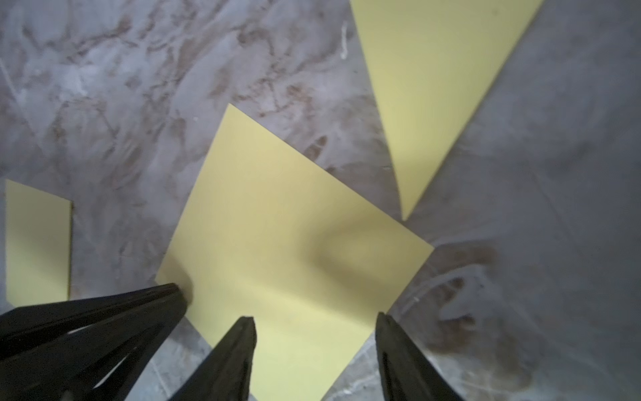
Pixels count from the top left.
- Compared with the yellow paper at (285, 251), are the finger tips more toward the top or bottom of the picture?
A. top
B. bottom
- B
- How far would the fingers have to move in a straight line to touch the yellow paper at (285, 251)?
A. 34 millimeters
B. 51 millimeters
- B
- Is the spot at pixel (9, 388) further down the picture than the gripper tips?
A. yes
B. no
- A
